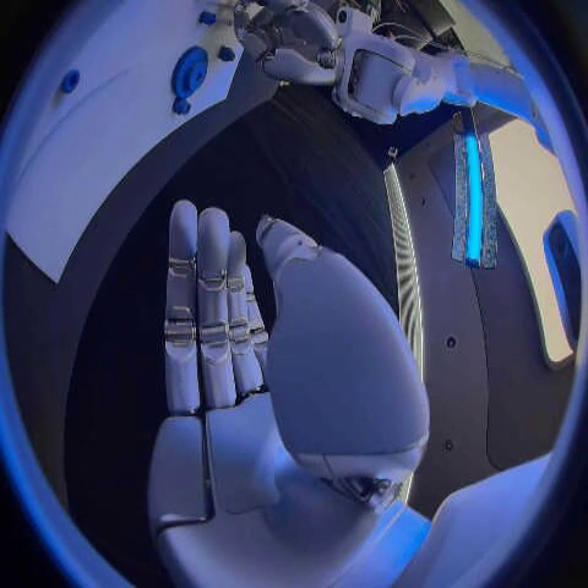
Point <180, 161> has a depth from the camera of 0.254 m.
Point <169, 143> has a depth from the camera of 0.188 m.
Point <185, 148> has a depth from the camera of 0.245 m.
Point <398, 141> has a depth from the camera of 2.029 m.
